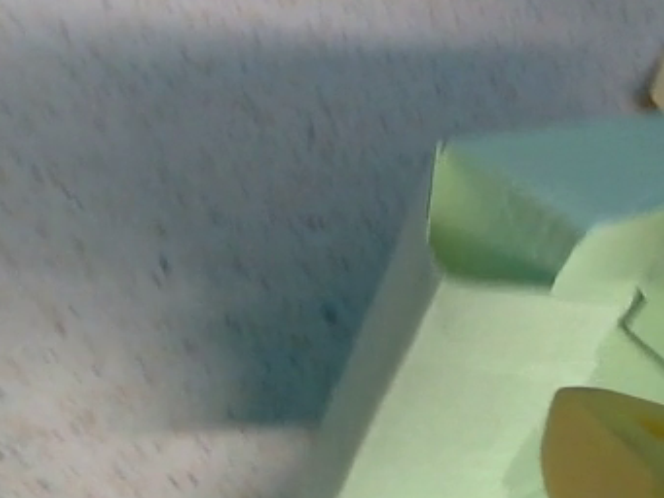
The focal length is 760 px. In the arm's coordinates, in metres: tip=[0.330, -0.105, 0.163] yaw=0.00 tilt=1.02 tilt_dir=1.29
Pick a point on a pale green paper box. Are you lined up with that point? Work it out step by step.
Pale green paper box: pixel (575, 253)
Spot straight below the gripper: (33, 489)
Offset right in the picture ≈ 0.071 m
Offset up in the picture ≈ 0.036 m
Picture right, in the arm's axes = (cos(yaw), sin(yaw)) = (cos(0.00), sin(0.00)) = (1.000, 0.000)
Picture up, in the arm's axes = (-sin(yaw), cos(yaw)) = (0.000, 1.000)
Move = offset right · picture right + offset up · picture up = 0.071 · (1.000, 0.000) + 0.036 · (0.000, 1.000) = (0.071, 0.036) m
New position = tip + move = (0.330, -0.105) + (0.071, 0.036) = (0.401, -0.069) m
Length of the move = √(0.071² + 0.036²) = 0.080 m
Lined up (within 0.02 m)? 0.080 ≥ 0.02, so no
